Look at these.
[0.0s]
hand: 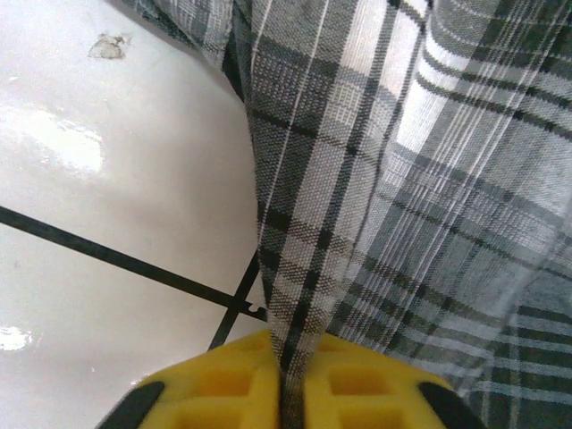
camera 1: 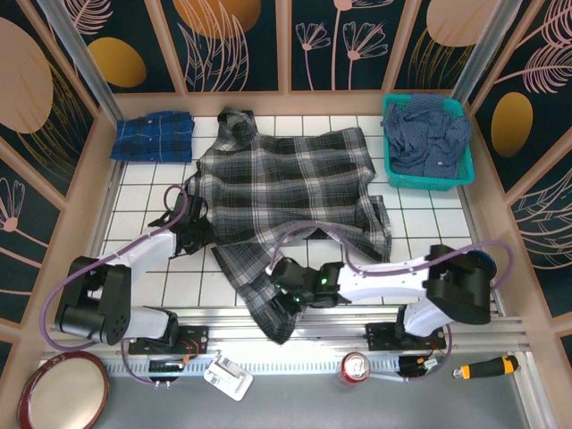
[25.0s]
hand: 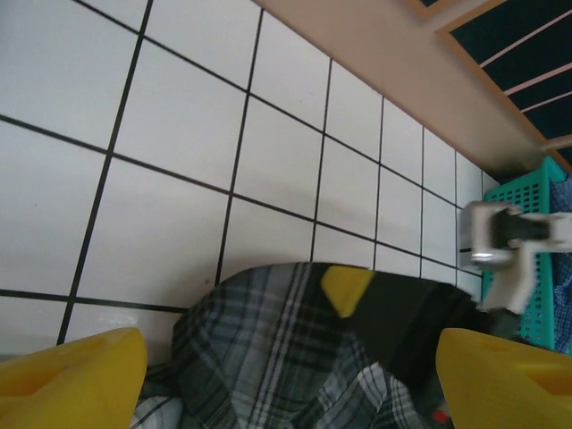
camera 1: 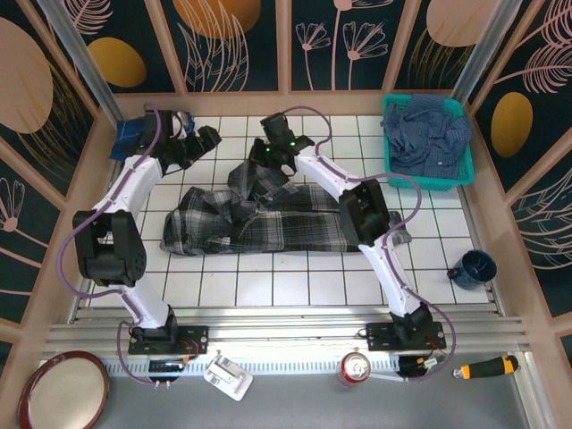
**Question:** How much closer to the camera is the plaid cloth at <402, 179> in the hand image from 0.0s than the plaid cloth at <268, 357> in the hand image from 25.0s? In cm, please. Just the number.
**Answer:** 14.0

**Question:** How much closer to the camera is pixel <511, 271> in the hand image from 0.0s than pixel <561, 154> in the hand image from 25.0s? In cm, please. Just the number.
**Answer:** 47.2

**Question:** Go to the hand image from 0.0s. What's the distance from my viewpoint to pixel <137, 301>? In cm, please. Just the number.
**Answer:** 10.0

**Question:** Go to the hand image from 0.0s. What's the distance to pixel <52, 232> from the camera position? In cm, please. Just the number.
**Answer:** 9.2

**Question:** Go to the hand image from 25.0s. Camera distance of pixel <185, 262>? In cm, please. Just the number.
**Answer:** 27.1

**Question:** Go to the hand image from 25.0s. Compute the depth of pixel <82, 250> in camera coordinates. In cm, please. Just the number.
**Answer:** 22.8

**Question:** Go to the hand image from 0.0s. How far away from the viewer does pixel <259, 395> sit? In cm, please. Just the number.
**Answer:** 6.0

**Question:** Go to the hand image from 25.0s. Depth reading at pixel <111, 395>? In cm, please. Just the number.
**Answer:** 7.8

